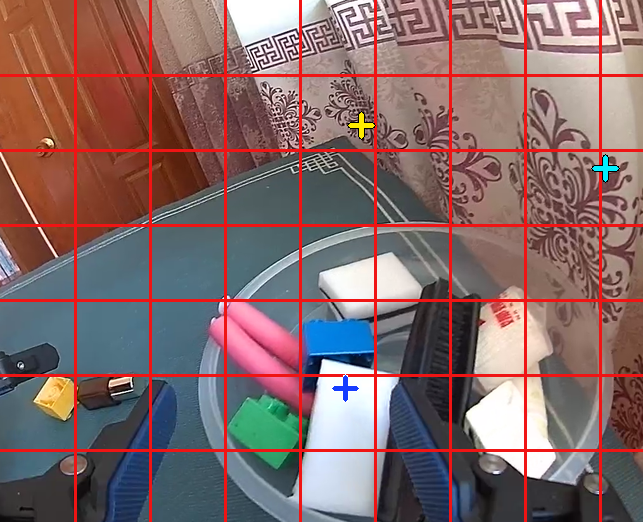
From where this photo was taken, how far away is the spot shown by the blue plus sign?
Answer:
15.3 cm
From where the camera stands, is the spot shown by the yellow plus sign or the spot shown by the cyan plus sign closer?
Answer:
the spot shown by the cyan plus sign
